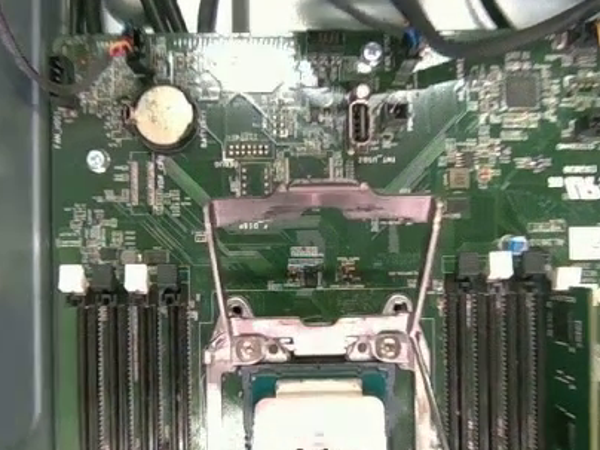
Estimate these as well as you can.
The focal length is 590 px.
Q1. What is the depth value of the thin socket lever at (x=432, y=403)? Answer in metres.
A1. 0.199 m.

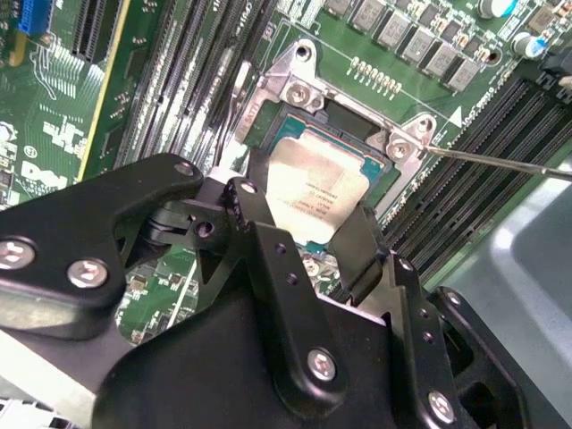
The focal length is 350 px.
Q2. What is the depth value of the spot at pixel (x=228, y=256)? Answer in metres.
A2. 0.098 m.

